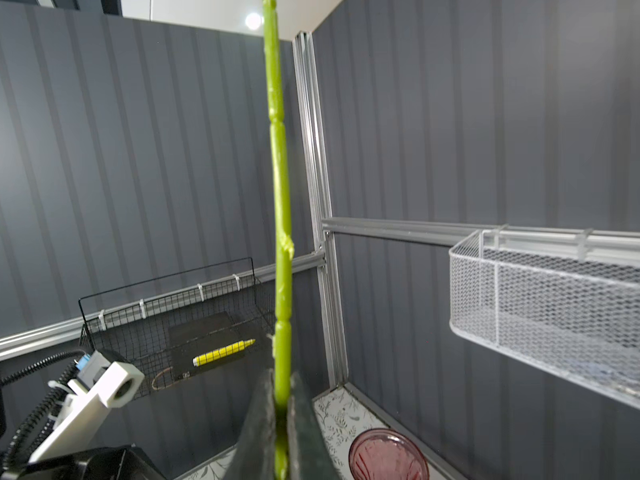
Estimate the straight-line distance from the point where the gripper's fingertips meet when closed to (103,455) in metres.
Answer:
0.28

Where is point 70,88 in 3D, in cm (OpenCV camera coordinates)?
(-47.3, -26.9, 44.1)

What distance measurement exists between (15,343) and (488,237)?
2.696 ft

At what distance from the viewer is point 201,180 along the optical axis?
595 mm

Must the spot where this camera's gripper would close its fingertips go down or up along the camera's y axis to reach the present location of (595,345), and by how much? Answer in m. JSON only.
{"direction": "down", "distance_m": 0.062}

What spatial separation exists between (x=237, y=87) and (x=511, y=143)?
1.824ft

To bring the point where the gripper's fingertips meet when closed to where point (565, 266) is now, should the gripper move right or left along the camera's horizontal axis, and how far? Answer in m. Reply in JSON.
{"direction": "right", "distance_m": 0.308}

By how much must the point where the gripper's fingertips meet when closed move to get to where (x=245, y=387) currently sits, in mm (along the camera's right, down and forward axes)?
(-193, 325, 620)

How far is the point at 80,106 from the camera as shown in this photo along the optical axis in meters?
0.45

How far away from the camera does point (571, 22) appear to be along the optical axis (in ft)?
1.15

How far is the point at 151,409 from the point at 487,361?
70.0 centimetres

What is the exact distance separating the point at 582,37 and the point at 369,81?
0.32 metres

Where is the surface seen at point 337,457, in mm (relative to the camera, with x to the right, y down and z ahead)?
(32, 452, 619)

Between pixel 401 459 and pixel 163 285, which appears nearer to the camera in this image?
pixel 401 459

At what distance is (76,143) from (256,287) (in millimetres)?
478

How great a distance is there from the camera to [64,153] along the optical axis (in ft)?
1.46

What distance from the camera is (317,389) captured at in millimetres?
865

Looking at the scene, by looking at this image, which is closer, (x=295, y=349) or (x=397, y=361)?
(x=397, y=361)

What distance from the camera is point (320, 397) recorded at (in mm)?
850

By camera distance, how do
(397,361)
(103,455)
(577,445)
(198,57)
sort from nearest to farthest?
(103,455) → (577,445) → (198,57) → (397,361)

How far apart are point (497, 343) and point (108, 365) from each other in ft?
1.41

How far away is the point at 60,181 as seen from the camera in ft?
1.46

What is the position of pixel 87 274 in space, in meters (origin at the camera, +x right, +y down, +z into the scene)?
(-0.472, 0.065, 0.485)

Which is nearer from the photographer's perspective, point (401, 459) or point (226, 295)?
point (401, 459)

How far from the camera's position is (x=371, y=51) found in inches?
22.27

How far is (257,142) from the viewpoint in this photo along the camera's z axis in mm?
666

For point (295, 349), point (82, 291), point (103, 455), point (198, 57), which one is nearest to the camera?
point (103, 455)
